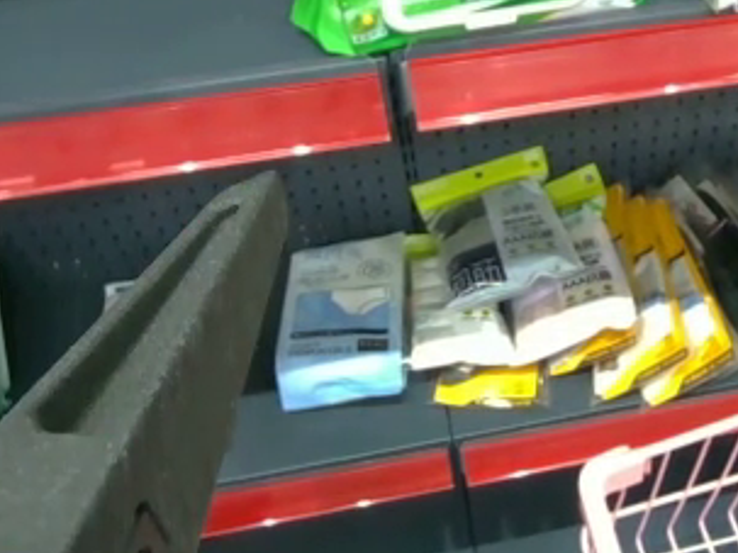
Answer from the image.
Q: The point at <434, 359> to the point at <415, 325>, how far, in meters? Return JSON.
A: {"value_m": 0.045}
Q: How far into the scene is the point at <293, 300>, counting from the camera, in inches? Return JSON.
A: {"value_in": 33.6}
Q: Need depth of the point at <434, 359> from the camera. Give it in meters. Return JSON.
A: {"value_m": 0.806}
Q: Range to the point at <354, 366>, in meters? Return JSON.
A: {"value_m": 0.804}
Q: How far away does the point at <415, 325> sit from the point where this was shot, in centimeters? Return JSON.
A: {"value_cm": 83.0}
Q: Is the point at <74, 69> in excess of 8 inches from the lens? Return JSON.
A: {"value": true}
